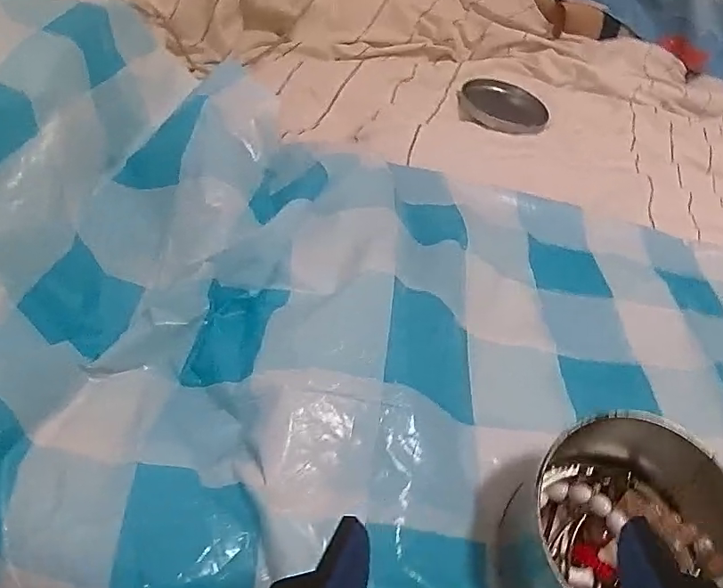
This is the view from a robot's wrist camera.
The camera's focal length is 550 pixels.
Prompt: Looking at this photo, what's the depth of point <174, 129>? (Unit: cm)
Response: 30 centimeters

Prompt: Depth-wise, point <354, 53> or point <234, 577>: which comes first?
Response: point <234, 577>

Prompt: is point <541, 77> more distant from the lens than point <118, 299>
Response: yes

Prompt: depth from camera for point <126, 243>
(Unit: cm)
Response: 28 centimeters

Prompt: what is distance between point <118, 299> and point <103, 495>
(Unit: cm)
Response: 10 centimeters

